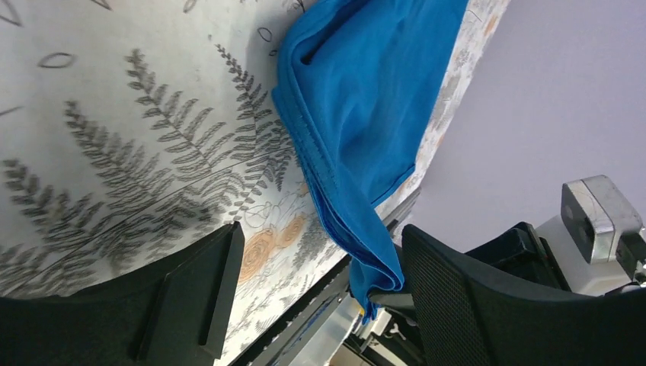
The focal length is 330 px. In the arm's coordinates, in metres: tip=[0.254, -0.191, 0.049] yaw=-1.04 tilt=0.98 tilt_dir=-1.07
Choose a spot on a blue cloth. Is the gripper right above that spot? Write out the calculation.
Blue cloth: pixel (366, 49)
Going straight down, the gripper lands at: (252, 188)
Offset right in the image: about 0.082 m
Offset up in the image: about 0.040 m
Image right, in the arm's axes = (cos(yaw), sin(yaw)) = (cos(-1.04), sin(-1.04)) = (0.506, -0.862)
Image up, in the arm's axes = (-sin(yaw), cos(yaw)) = (0.862, 0.506)
Move = offset right * image right + offset up * image up = 0.082 * (0.506, -0.862) + 0.040 * (0.862, 0.506) = (0.076, -0.050) m
Target = tip + move = (0.254, -0.191) + (0.076, -0.050) = (0.330, -0.241) m
Length of the move = sqrt(0.076^2 + (-0.050)^2) = 0.091 m
Lined up (within 0.02 m)? 0.091 >= 0.02, so no
